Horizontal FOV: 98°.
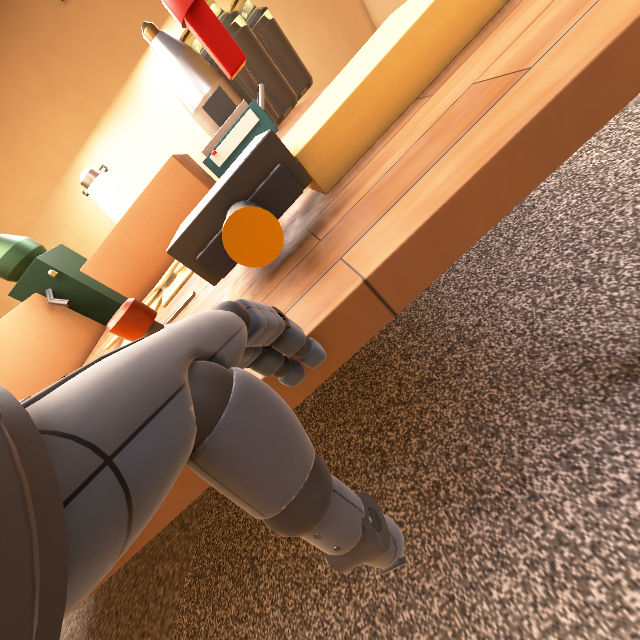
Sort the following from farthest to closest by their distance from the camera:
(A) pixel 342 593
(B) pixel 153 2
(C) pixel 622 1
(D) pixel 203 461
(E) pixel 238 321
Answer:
(B) pixel 153 2 → (A) pixel 342 593 → (C) pixel 622 1 → (E) pixel 238 321 → (D) pixel 203 461

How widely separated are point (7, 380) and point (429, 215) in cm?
151.8

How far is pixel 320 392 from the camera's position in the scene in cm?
123.5

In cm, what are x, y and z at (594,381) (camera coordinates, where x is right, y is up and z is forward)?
(65.2, -14.6, 65.5)

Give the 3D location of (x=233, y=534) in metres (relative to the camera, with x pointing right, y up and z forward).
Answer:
(-0.351, -0.869, 1.117)

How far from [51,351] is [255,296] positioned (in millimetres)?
1445

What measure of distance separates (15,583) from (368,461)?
1.006 meters

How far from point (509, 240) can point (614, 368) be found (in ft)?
1.824

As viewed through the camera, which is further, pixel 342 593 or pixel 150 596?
pixel 150 596

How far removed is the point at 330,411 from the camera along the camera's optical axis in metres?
1.136

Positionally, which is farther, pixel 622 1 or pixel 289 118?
pixel 289 118

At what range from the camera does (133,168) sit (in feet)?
7.056

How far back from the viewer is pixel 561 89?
6.97 inches

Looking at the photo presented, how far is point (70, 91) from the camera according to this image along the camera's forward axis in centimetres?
185.5

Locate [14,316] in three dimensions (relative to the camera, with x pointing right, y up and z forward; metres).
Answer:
(-1.348, 0.015, 1.217)

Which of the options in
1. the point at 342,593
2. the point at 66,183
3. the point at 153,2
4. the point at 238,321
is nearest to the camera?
the point at 238,321

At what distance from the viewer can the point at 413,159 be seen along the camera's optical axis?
256 mm

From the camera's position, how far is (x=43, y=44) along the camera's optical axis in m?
1.724

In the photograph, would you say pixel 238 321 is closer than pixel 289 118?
Yes

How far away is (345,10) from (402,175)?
283.3cm

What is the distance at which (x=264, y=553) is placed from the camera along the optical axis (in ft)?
3.211

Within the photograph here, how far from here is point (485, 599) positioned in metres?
0.580

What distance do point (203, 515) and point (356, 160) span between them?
158.4cm
